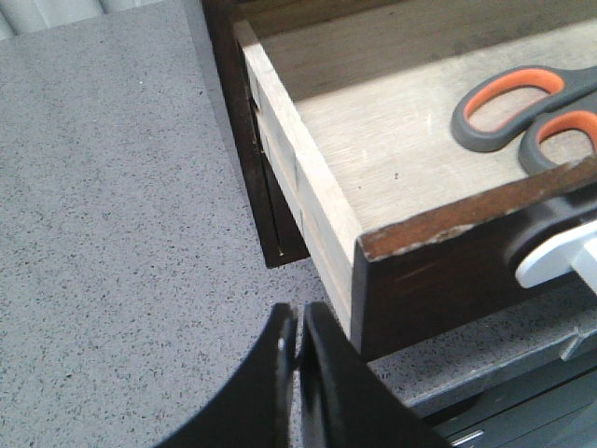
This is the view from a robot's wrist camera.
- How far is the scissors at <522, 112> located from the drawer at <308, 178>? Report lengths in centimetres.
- Estimated: 14 cm.
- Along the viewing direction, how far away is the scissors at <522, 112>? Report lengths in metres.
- I'd estimate 0.24 m.
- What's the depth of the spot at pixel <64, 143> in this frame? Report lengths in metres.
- I'd say 0.46 m.
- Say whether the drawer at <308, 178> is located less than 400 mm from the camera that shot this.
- Yes
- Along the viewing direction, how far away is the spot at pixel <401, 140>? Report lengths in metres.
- The spot at pixel <401, 140> sits about 0.25 m away.
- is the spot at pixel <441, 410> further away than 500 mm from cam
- No
